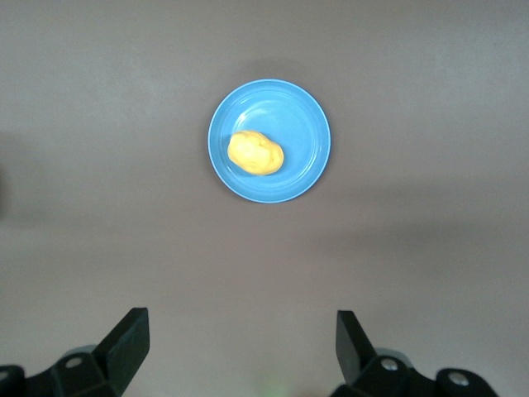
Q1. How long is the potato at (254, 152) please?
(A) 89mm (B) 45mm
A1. A

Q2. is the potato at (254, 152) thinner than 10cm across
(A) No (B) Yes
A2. B

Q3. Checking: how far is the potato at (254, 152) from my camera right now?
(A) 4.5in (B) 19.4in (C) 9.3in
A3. B

